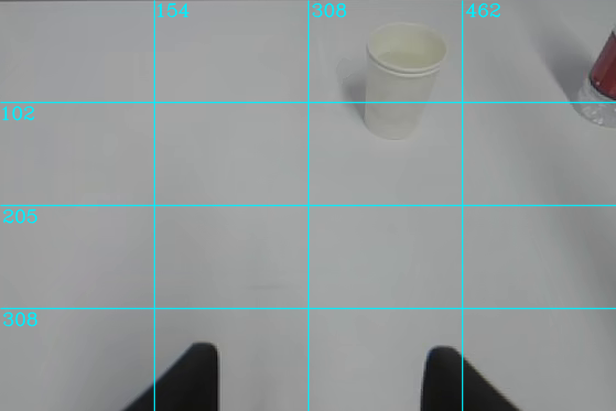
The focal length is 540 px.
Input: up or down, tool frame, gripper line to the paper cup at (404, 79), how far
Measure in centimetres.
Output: up by 2.5
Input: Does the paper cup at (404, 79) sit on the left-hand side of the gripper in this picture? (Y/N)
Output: N
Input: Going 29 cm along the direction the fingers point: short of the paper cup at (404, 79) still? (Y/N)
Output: Y
